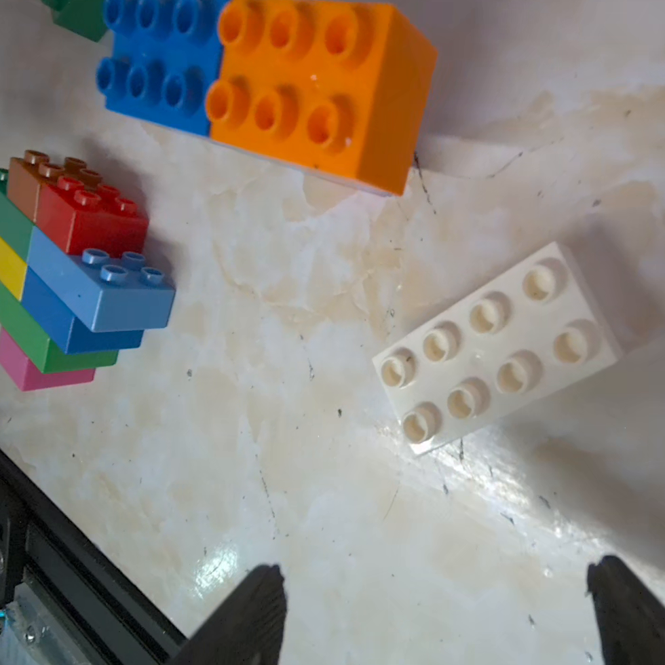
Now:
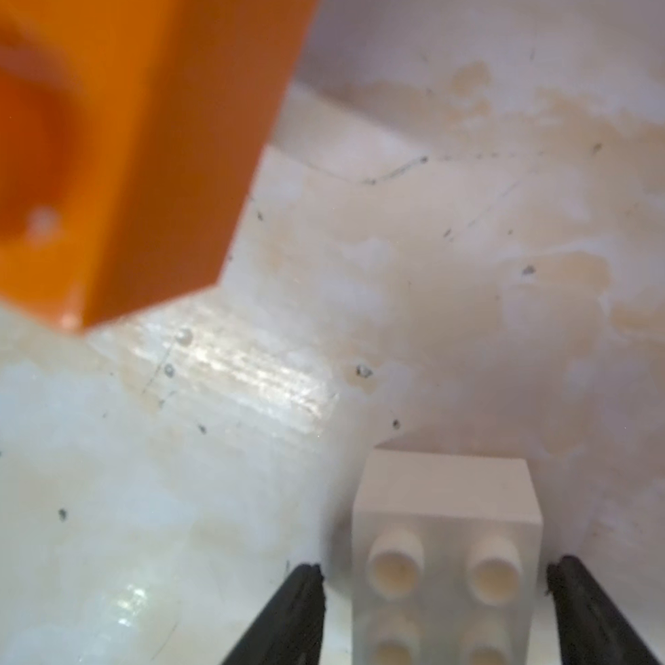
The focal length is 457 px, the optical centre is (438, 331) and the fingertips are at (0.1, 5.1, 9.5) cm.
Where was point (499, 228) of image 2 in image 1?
[572, 181]
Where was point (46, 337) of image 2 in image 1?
[336, 303]
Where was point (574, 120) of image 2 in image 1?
[609, 102]
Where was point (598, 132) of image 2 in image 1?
[627, 104]
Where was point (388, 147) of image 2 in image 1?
[499, 153]
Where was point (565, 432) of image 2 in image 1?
[648, 316]
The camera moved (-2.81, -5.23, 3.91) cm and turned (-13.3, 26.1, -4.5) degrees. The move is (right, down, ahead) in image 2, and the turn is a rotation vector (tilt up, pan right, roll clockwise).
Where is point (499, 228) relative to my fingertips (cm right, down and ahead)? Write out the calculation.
Match in image 1: (572, 181)
Lens distortion: small
Without the rotation = (572, 181) rotated by (13.3, -26.1, 4.5) degrees = (378, 62)
Shift in y = 62 − 228 = -166 px
Pixels from centre = 62 − 331 = -269 px
Depth = (focal length × move down − pixels from centre × move ahead) / shift = (457 × (-5.23) − (-269) × 3.91) / (-166) = (-2390.11 − (-1051.79)) / (-166) = -1338.32 / (-166) = 8.1 cm
Right of the camera = (x − centre x) × depth / focal length = (499 − 438) × 8.1 / 457 = 1.1 cm
Down from the camera = (y − centre y) × depth / focal length = (228 − 331) × 8.1 / 457 = -1.8 cm
Offset = (right, down, depth) − fingertips = (1.1, -1.8, 8.1) − (0.1, 5.1, 9.5) = (1.0, -6.9, -1.4) cm
Would the fingertips close on that exact spot? no
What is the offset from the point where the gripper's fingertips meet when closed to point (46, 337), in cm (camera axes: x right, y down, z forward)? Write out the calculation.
Match in image 1: (336, 303)
Lens distortion: small
Without the rotation = (336, 303) rotated by (13.3, -26.1, 4.5) degrees = (66, 148)
Shift in y = 148 − 337 = -189 px
Pixels from centre = 148 − 331 = -183 px
Depth = (focal length × move down − pixels from centre × move ahead) / shift = (457 × (-5.23) − (-183) × 3.91) / (-189) = (-2390.11 − (-715.53)) / (-189) = -1674.58 / (-189) = 8.9 cm
Right of the camera = (x − centre x) × depth / focal length = (46 − 438) × 8.9 / 457 = -7.6 cm
Down from the camera = (y − centre y) × depth / focal length = (337 − 331) × 8.9 / 457 = 0.1 cm
Offset = (right, down, depth) − fingertips = (-7.6, 0.1, 8.9) − (0.1, 5.1, 9.5) = (-7.7, -5.0, -0.6) cm
Would the fingertips close on that exact spot? no
